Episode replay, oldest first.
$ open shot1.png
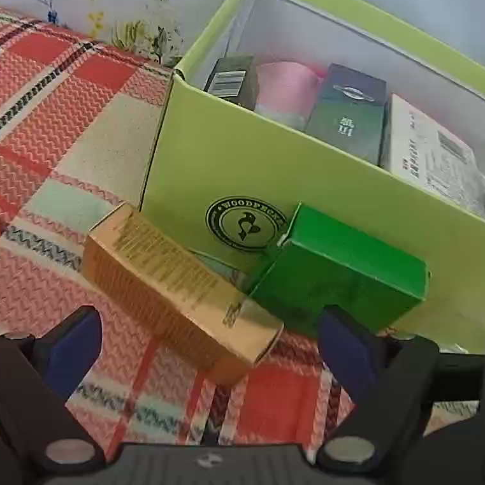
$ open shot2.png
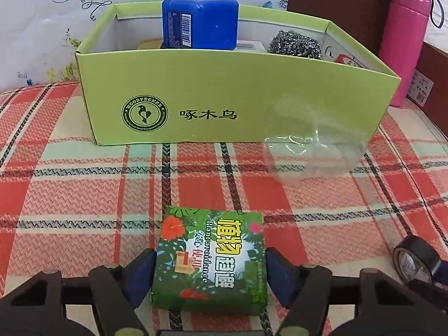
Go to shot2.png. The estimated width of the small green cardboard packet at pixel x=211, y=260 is 0.053 m.
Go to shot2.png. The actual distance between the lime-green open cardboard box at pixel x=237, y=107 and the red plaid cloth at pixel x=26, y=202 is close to 0.182 m.
